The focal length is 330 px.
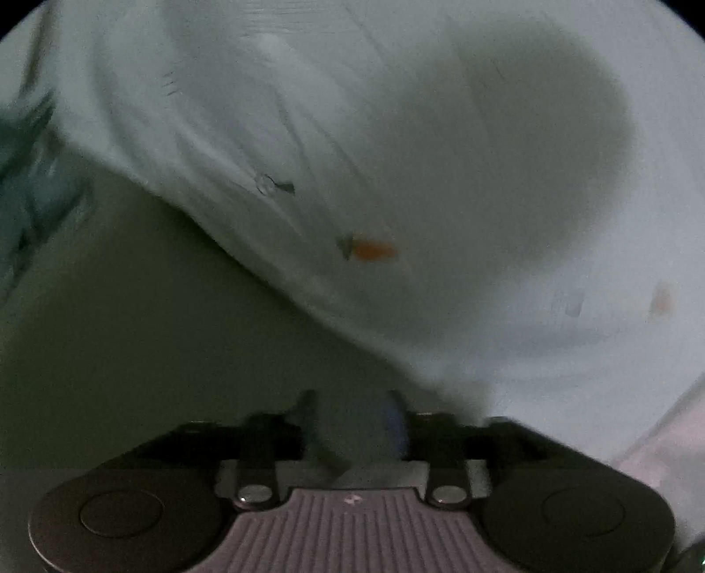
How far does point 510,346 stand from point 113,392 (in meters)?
0.528

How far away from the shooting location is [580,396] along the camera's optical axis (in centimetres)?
54.6

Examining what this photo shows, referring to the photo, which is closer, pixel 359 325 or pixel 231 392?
pixel 231 392

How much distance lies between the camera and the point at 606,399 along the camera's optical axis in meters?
0.555

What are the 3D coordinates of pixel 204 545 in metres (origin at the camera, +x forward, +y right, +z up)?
(0.042, -0.025, -0.040)

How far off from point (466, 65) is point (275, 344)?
0.395 m

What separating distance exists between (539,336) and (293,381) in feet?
1.240

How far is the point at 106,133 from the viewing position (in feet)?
1.074

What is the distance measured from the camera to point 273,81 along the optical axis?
0.281 meters

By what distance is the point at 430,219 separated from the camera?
1.145 ft

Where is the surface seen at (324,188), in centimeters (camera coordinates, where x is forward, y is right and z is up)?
(34.3, -2.8, 13.7)

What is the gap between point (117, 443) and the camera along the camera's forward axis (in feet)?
0.706

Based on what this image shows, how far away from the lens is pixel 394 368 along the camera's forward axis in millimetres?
510

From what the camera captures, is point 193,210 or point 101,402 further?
point 193,210

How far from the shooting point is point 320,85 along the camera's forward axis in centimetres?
28.4

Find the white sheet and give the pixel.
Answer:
(441,176)

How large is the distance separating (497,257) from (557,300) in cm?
14.1
